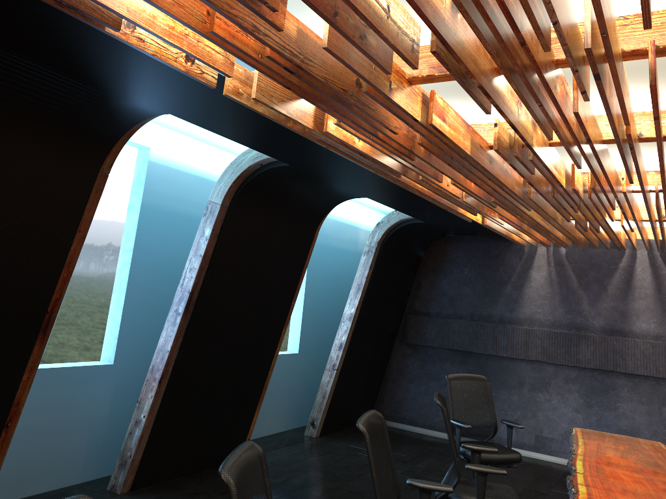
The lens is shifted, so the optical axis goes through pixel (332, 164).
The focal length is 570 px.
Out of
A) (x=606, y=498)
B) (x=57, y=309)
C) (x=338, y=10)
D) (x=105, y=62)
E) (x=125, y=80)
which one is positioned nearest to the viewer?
(x=338, y=10)

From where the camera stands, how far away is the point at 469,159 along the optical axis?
3982 millimetres

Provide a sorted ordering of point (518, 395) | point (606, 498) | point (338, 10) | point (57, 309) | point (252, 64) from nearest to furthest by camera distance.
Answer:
point (338, 10) → point (252, 64) → point (606, 498) → point (57, 309) → point (518, 395)

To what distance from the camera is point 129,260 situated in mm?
5907

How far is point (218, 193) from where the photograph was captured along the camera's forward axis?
17.7 feet

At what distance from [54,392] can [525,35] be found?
5068 mm

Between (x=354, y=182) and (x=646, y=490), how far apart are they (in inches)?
131

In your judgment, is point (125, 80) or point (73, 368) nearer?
point (125, 80)

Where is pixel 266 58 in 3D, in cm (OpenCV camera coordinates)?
(-30, -48, 260)

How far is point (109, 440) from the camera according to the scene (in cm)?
559

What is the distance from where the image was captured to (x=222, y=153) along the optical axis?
7.15 metres

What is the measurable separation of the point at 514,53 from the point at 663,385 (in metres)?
7.02

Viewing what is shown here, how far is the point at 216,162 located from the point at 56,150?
3.20 m

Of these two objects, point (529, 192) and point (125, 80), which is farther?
point (529, 192)

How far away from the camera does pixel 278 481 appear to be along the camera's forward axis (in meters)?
5.89

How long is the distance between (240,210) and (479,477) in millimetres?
3024

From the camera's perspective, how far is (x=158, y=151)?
20.5 ft

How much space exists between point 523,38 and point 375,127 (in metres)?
1.35

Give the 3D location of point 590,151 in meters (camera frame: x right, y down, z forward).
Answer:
(1.70, -0.08, 3.75)

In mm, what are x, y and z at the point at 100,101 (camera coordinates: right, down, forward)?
(-1532, -411, 3757)

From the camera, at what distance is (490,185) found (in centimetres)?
471

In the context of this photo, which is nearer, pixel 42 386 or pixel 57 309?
pixel 57 309

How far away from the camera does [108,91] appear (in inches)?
142
